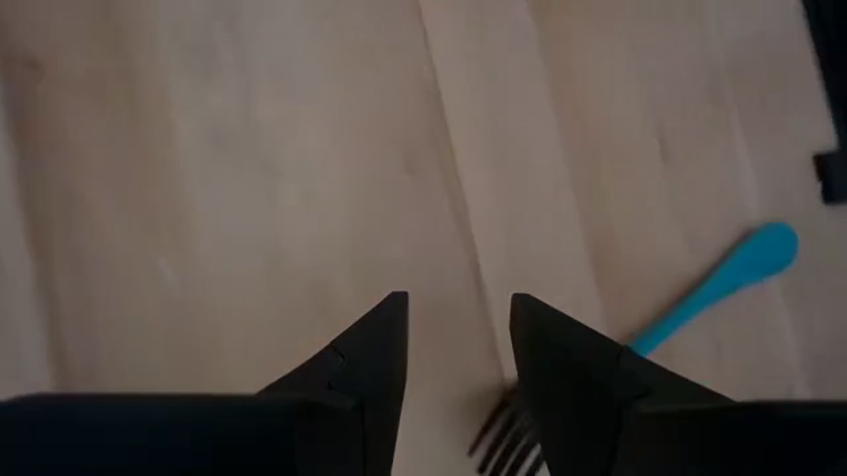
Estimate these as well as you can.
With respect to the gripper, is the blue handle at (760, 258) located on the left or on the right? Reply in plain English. In this image, the blue handle at (760, 258) sits on the gripper's right.
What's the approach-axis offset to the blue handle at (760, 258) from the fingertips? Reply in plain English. Along the gripper's pointing direction, the blue handle at (760, 258) lies ahead of the fingertips by 86 mm.
